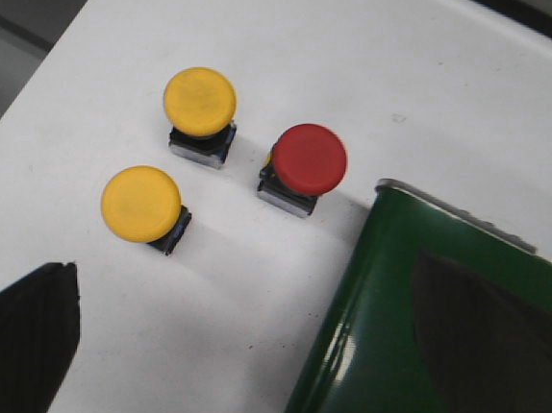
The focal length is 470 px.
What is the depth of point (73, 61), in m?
0.325
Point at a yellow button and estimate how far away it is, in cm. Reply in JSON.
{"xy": [200, 97], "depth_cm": 24.4}
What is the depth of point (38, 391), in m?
0.082
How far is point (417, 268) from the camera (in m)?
0.103
